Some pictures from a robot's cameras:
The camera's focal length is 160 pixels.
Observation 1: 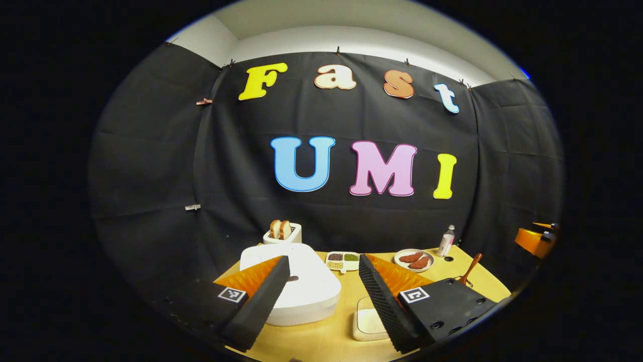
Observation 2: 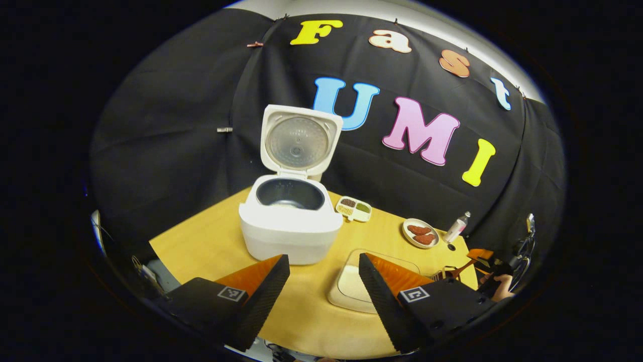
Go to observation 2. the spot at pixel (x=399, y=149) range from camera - 69.6 cm
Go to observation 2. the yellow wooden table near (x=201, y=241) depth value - 35.3 cm
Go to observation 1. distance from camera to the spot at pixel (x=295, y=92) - 75.0 cm
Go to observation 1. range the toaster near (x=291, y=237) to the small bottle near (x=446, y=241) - 74.1 cm
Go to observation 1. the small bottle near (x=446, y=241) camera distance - 55.1 cm
